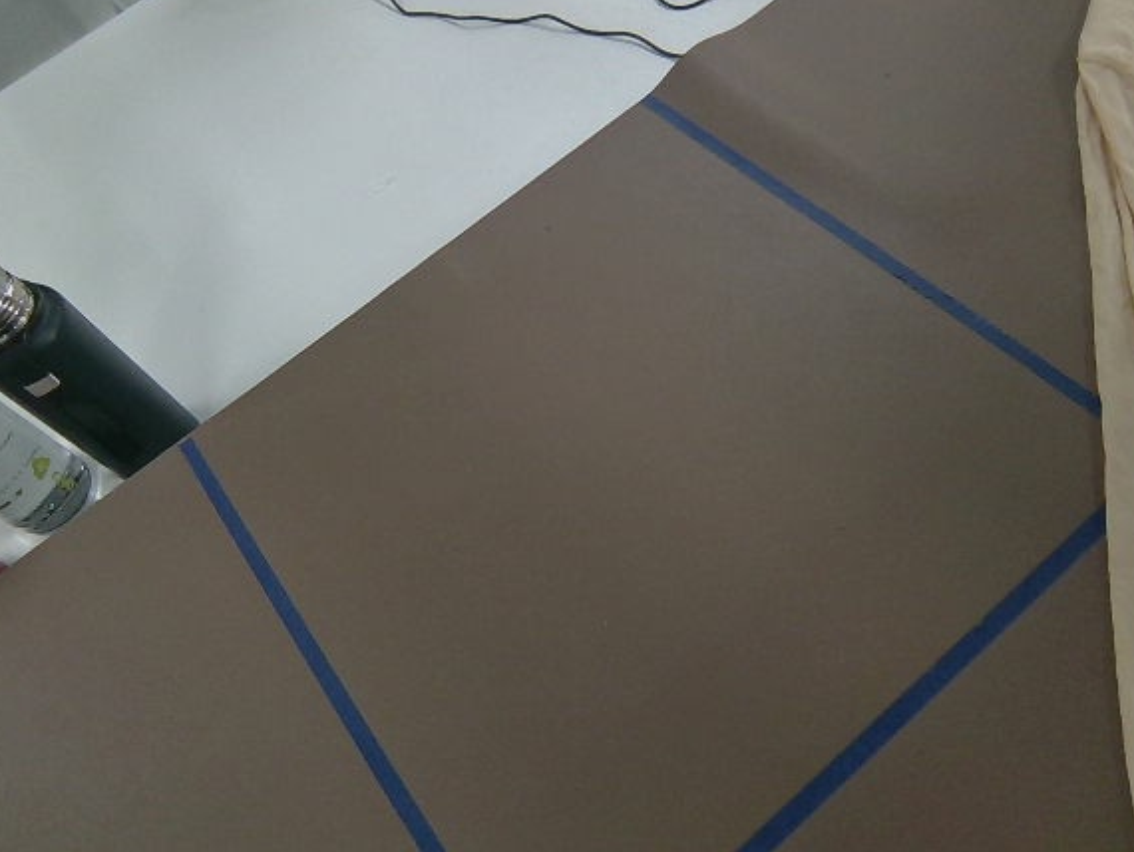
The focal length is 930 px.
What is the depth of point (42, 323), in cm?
57.0
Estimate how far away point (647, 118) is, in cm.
66.1
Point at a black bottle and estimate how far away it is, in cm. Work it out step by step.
Pixel: (24, 337)
Endpoints: (22, 405), (86, 318)
Size in the image = √((86 - 22)² + (405 - 318)²) = 108 px
Real size ≈ 6.7 cm
Depth = focal length · real size / size in the image = 930 · 6.7 / 108 = 57.7 cm
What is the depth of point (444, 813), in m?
0.451
